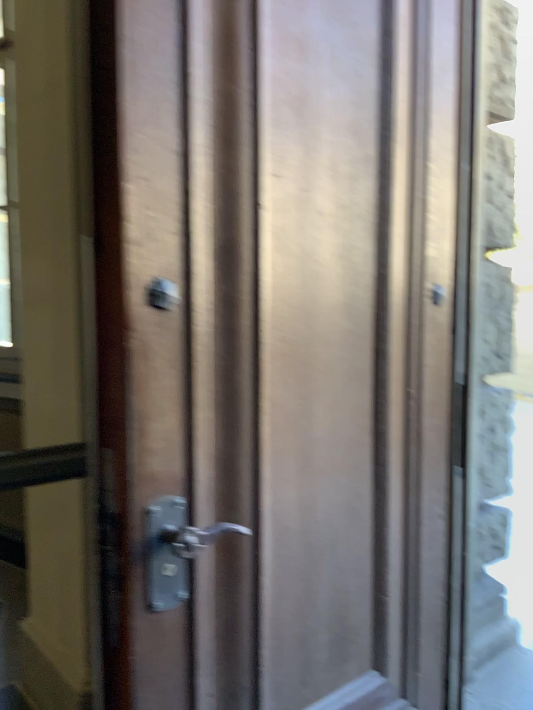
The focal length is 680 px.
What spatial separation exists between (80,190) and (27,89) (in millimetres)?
566

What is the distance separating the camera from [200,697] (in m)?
1.39

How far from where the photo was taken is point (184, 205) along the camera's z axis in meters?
1.30

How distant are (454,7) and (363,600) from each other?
1656 mm

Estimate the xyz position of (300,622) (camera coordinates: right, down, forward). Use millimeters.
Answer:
(81, 634, 1598)

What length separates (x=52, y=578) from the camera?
2.42 meters

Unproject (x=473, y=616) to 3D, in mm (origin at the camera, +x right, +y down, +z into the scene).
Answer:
(822, 1040, 2688)

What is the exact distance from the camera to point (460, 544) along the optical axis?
6.96ft

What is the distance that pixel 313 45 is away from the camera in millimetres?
1525

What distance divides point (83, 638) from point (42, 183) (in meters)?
1.54

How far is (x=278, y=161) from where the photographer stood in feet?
4.80

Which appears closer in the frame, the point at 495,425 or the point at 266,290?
the point at 266,290

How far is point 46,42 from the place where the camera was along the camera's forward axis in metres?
2.21

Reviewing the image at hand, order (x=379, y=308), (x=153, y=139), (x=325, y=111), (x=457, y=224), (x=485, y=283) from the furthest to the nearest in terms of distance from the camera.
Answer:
1. (x=485, y=283)
2. (x=457, y=224)
3. (x=379, y=308)
4. (x=325, y=111)
5. (x=153, y=139)

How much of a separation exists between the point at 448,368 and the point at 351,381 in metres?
0.45

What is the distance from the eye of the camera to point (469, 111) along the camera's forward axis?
6.65ft

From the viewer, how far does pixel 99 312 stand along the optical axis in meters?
1.30

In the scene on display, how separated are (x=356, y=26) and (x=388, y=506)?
1214mm

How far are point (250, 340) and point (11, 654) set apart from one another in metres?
2.31

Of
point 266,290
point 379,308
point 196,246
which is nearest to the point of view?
point 196,246

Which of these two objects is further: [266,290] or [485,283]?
[485,283]

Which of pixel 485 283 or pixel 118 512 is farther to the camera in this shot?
pixel 485 283

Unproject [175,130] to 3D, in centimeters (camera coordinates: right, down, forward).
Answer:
(-17, -42, 127)
